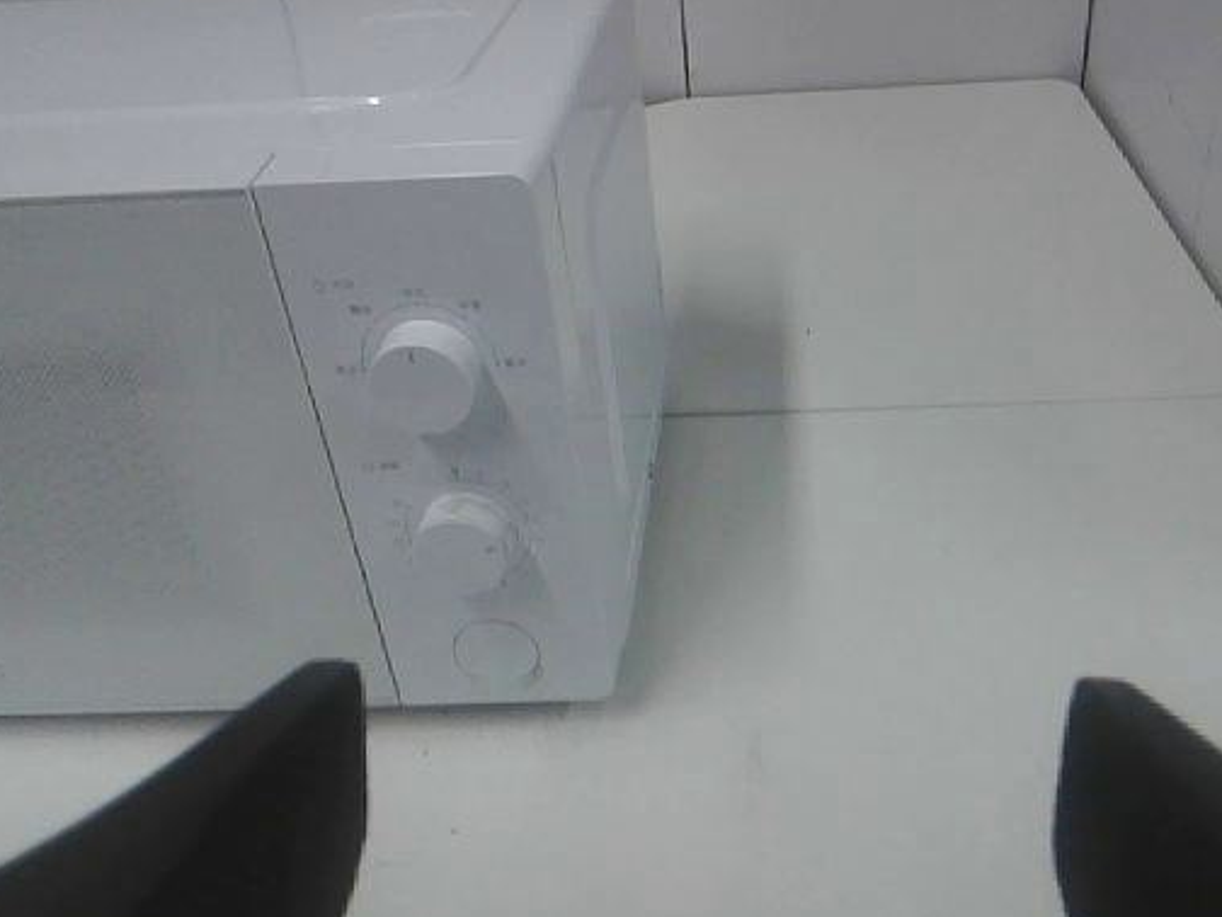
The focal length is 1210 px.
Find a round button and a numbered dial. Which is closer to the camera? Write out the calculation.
Round button: pixel (493, 651), depth: about 49.5 cm
Numbered dial: pixel (427, 362), depth: about 40.2 cm
Compare the depths: 40.2 < 49.5
Answer: numbered dial
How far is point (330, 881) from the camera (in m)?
0.11
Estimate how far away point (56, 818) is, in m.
0.50
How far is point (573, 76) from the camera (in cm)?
46.7
